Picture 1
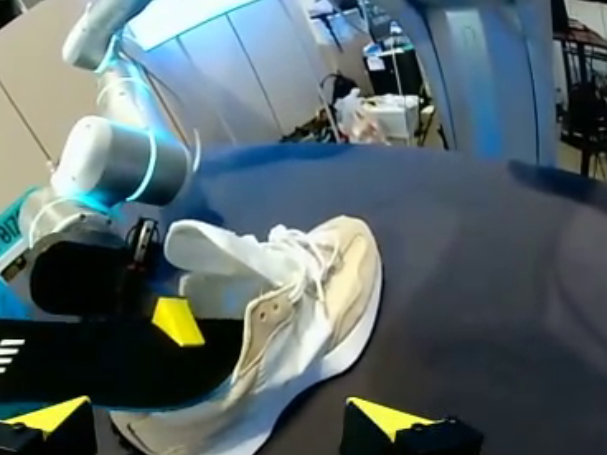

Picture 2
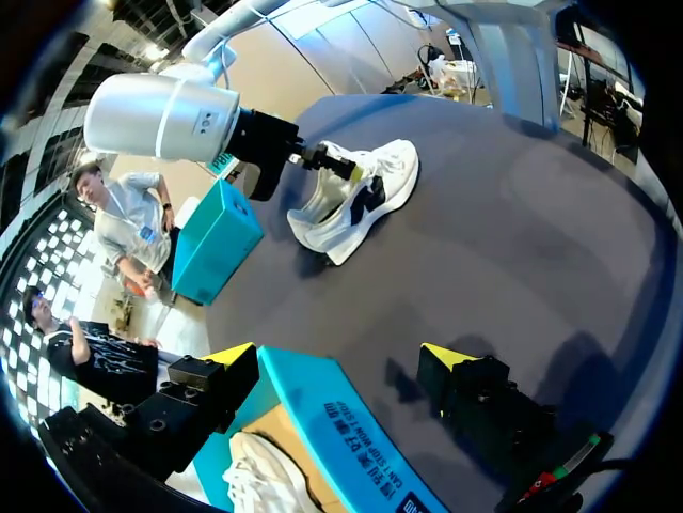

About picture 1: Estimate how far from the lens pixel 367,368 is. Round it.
1 ft
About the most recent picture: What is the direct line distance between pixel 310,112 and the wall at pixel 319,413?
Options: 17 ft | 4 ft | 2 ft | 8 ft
4 ft
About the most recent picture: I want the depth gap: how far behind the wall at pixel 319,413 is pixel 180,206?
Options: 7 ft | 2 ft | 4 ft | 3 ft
7 ft
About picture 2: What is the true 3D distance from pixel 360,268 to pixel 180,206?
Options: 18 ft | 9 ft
9 ft
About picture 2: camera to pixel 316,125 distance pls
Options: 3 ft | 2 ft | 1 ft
3 ft
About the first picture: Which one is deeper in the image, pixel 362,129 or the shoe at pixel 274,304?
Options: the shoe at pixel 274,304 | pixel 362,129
pixel 362,129
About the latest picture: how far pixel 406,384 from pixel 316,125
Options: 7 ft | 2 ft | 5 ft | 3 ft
3 ft
